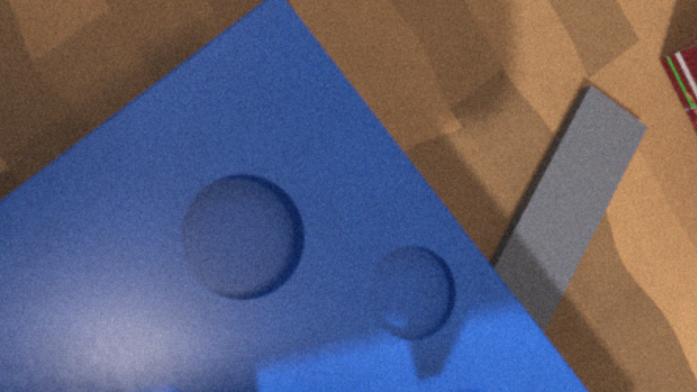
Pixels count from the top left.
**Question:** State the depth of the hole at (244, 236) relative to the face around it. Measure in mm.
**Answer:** 8

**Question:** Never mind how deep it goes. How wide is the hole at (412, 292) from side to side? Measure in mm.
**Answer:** 20

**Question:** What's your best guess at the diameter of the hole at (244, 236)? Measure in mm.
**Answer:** 25

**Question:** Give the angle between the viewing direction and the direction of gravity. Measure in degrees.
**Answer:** 19

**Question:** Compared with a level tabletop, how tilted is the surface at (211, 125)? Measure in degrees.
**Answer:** 0

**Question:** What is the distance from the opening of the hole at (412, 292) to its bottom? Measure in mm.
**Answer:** 4

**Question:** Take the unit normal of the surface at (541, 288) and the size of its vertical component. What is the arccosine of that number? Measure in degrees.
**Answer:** 0

